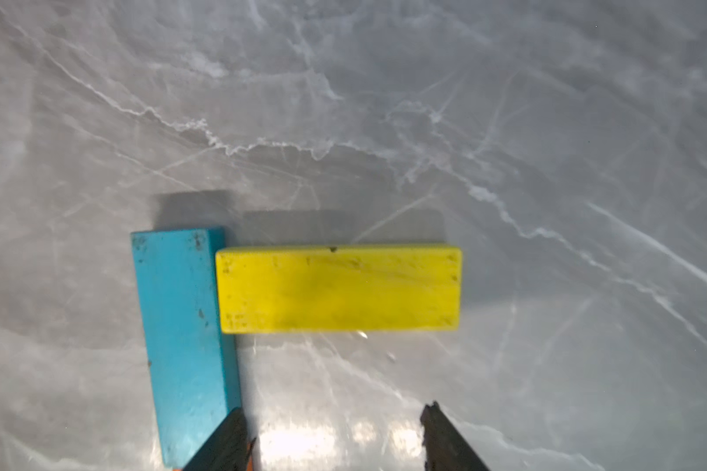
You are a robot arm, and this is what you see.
(1) Tell me how far into the scene the blue block at (192, 354) sits, measured from the camera. In cm, please. Round it. Tell me briefly.
Solution: Roughly 11 cm.
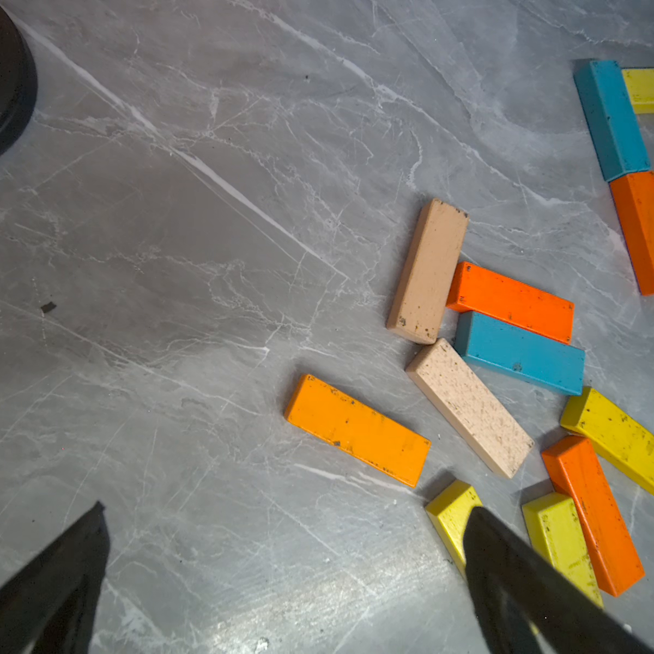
(2) Tell me how far into the scene the orange block at (571, 461) sits, measured from the camera. In cm, please. Round it. Tell me briefly.
Solution: Roughly 24 cm.
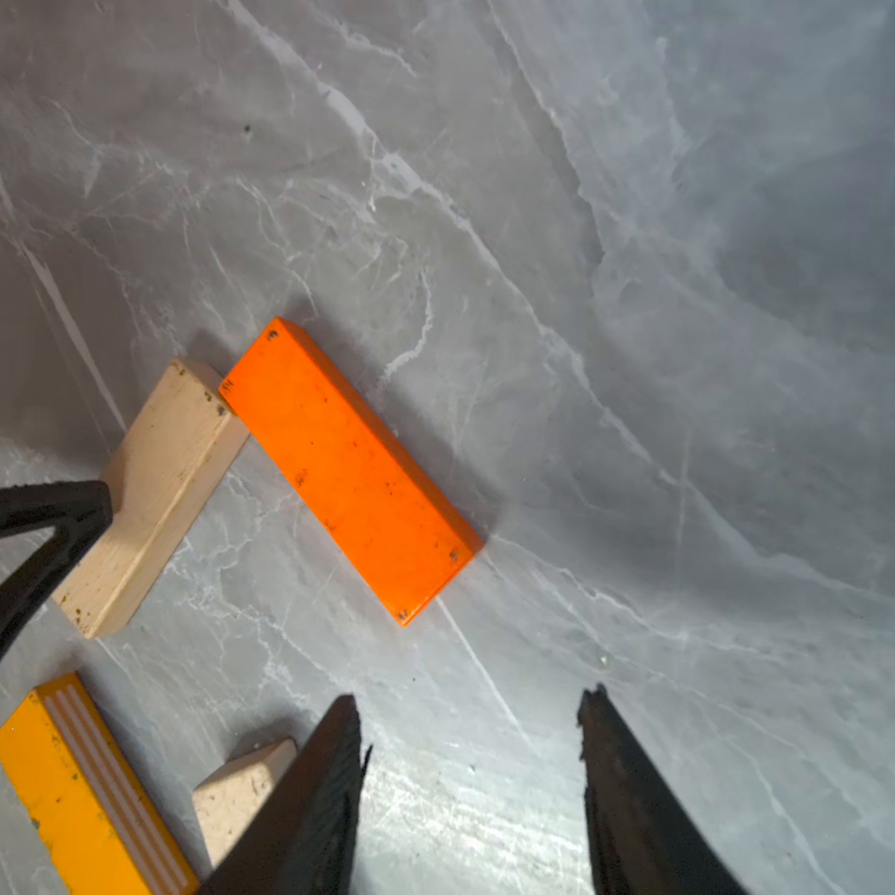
(3) Tell me how far into the scene the bright orange block at (400, 532) sits, measured from the camera. In cm, please. Round it. Tell me briefly.
Solution: Roughly 14 cm.
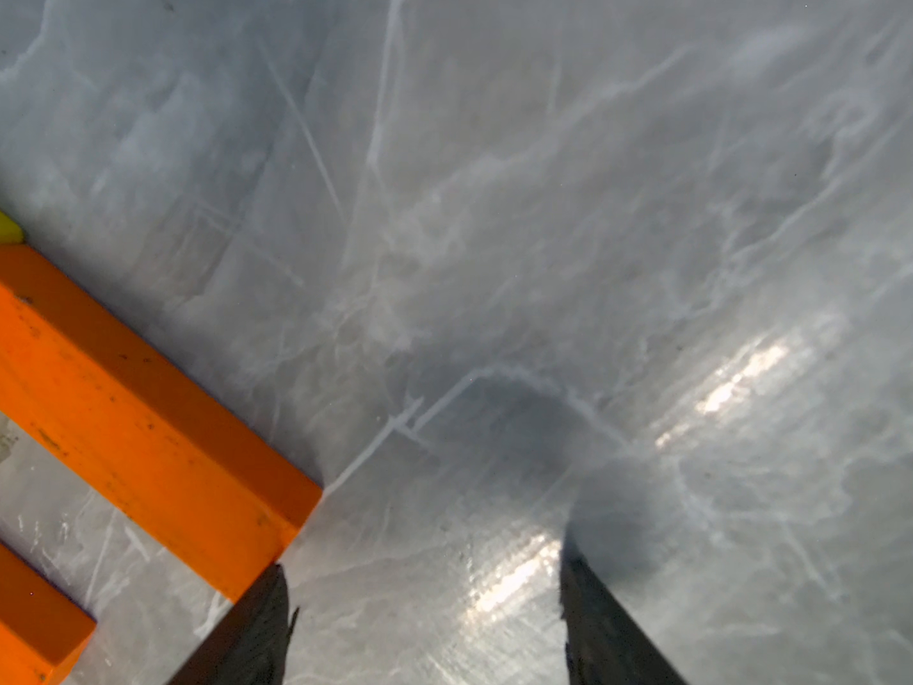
(4) Tell me how far into the scene the orange block at (61, 366) sits, measured from the camera. In cm, please. Round it. Tell me briefly.
Solution: Roughly 9 cm.
